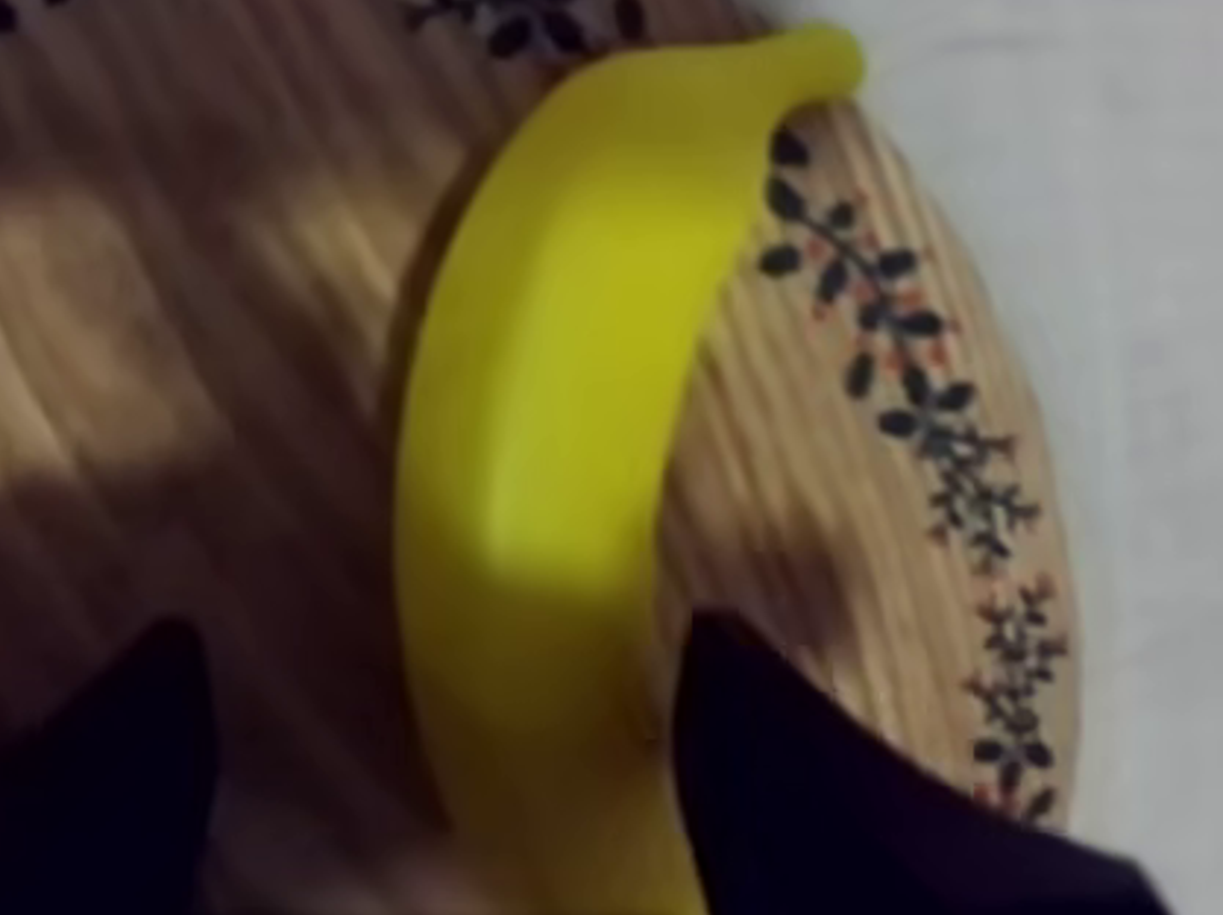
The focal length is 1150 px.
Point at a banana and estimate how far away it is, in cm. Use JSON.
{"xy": [561, 482], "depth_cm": 12.5}
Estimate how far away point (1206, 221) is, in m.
0.203
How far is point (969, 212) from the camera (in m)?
0.182
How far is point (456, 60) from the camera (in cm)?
15.1
